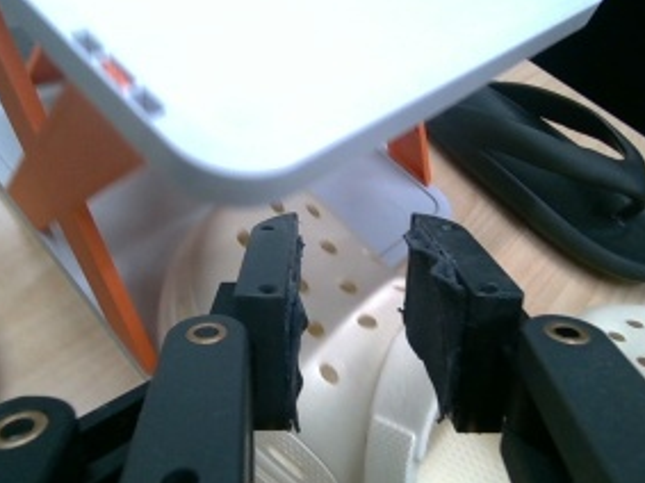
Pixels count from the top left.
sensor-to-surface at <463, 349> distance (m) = 0.078
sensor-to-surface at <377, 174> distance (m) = 0.369
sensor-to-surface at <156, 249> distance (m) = 0.285
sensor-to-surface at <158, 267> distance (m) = 0.278
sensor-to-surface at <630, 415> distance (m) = 0.055
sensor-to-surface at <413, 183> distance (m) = 0.373
